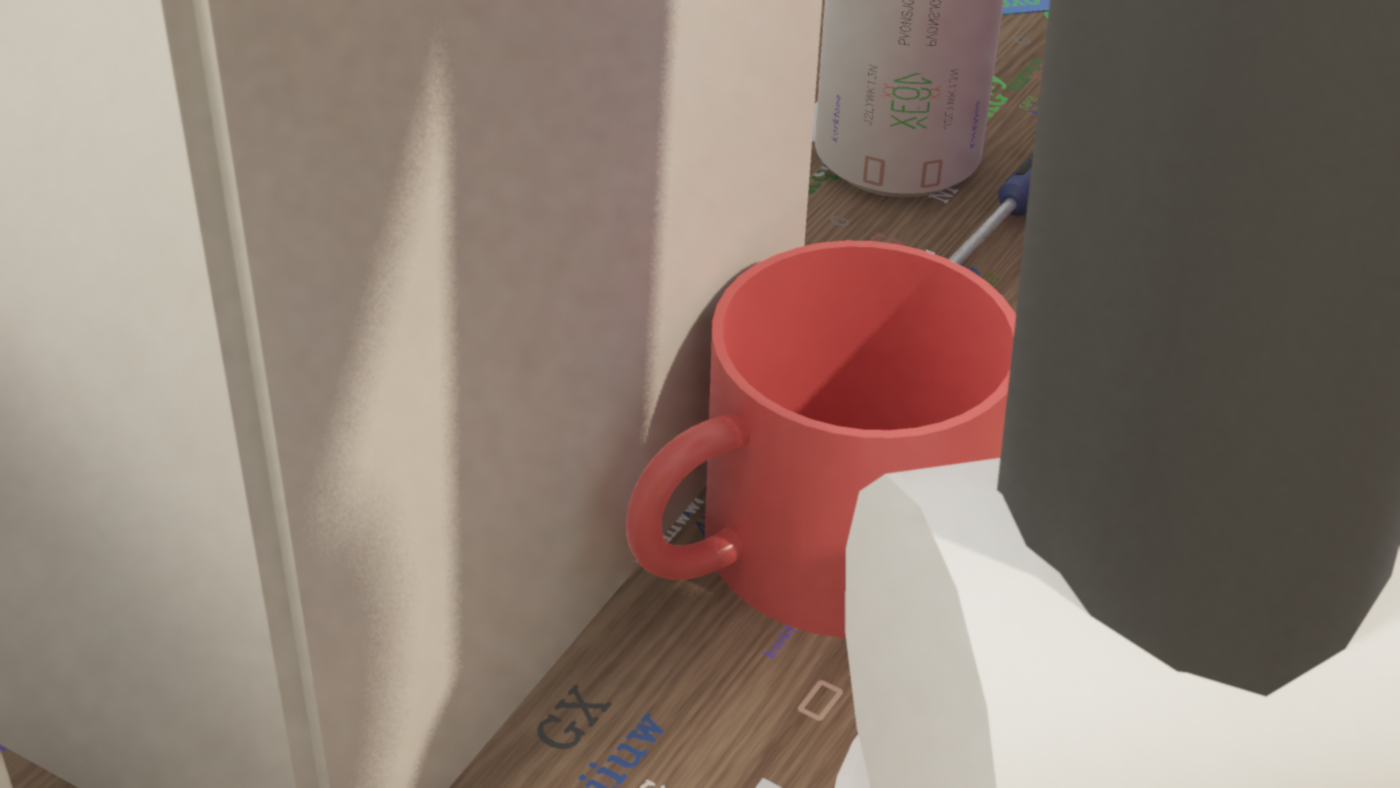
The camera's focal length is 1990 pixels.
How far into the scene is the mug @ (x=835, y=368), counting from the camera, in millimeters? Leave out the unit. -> 629
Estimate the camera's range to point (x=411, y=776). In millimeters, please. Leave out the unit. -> 517
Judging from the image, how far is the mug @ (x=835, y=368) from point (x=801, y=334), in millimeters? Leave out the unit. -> 20
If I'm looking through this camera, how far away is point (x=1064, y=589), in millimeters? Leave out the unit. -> 399
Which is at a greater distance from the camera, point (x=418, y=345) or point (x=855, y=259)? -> point (x=855, y=259)
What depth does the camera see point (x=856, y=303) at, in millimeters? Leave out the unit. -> 612
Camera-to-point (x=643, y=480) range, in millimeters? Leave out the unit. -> 546
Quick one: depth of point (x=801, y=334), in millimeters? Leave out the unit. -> 616
